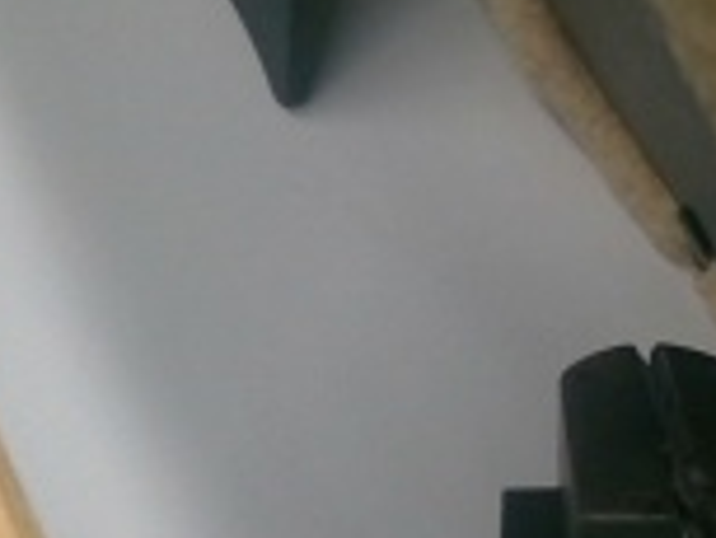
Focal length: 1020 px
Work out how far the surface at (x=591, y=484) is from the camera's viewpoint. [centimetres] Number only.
7.9
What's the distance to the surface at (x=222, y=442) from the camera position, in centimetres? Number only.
16.7
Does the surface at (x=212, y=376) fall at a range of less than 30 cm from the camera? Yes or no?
yes
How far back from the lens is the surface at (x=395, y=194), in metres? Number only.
0.183
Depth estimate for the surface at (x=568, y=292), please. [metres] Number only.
0.168
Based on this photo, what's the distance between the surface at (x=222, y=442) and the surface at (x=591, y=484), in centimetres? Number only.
9.7
